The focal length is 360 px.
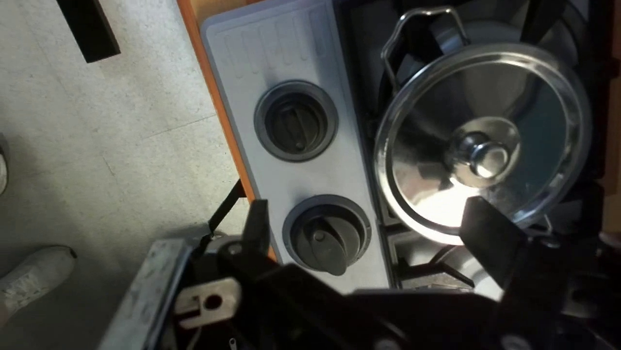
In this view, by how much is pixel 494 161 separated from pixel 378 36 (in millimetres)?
91

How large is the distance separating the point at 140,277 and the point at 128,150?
94.8 cm

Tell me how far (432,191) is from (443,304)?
97mm

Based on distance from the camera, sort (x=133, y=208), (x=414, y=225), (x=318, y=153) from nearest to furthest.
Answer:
(x=414, y=225) → (x=318, y=153) → (x=133, y=208)

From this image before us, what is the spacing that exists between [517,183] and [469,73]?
0.211ft

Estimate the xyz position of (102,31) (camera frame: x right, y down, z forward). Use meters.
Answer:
(-0.466, -0.323, 0.801)

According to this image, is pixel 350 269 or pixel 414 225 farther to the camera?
pixel 350 269

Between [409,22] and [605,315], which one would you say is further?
[409,22]

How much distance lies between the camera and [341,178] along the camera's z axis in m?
0.228

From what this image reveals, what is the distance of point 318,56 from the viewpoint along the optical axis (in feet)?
0.660

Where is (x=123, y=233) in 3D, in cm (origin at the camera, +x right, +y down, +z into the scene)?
(-54.5, 17.1, 104.3)

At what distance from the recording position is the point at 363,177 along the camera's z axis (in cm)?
22.7

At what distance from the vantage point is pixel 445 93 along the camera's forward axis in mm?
161

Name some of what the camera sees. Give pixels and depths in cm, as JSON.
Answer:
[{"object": "round silver knob", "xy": [490, 159], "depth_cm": 15.7}, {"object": "silver lid", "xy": [427, 121], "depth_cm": 16.6}]

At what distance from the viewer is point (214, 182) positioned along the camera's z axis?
3.201 feet

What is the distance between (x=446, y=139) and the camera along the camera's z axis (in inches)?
6.66

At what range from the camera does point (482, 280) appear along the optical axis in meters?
0.250

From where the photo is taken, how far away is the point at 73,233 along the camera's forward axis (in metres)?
1.042
